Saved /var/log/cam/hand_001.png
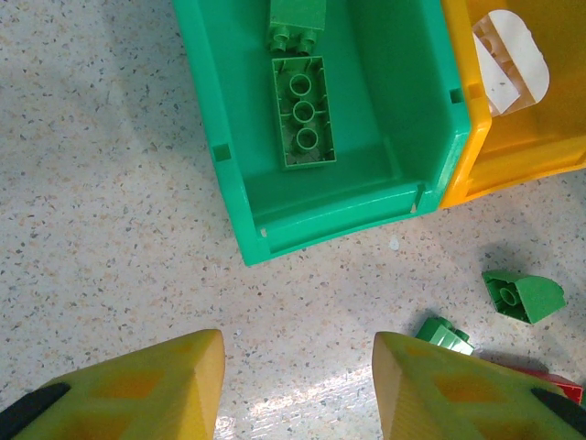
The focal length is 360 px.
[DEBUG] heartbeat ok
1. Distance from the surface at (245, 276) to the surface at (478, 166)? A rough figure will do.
155 millimetres
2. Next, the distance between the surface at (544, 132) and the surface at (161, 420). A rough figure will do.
295 millimetres
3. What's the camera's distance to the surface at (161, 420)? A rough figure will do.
55 millimetres
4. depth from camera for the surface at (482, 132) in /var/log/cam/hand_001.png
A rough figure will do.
170 millimetres
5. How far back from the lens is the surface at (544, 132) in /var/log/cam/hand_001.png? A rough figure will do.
251 millimetres
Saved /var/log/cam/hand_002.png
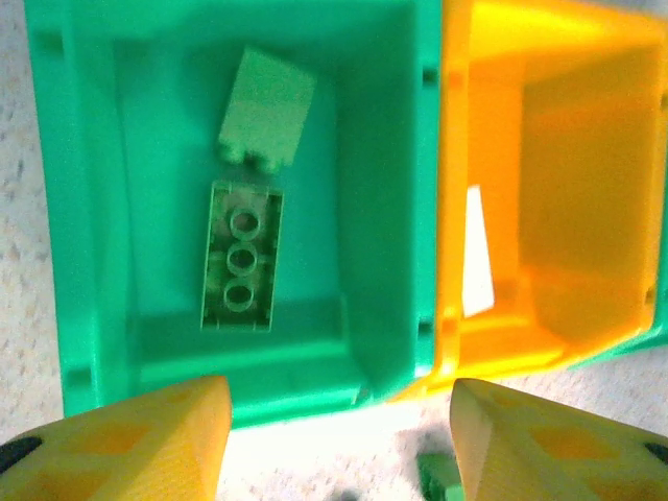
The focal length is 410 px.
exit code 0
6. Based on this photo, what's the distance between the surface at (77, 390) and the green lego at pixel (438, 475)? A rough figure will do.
204 millimetres
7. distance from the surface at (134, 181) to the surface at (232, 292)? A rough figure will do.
65 millimetres
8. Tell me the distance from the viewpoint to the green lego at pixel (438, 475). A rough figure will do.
236 millimetres
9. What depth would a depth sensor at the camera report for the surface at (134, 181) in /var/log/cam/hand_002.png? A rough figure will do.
177 millimetres
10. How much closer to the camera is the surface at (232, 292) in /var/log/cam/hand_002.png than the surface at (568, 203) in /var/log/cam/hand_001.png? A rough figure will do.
87 millimetres
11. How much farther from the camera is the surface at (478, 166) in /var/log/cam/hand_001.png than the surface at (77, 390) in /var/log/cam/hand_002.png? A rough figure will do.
92 millimetres
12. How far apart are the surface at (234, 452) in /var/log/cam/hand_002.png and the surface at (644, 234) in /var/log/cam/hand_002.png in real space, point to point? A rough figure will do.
228 millimetres
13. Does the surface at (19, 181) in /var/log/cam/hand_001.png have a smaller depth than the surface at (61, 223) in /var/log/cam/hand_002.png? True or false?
False
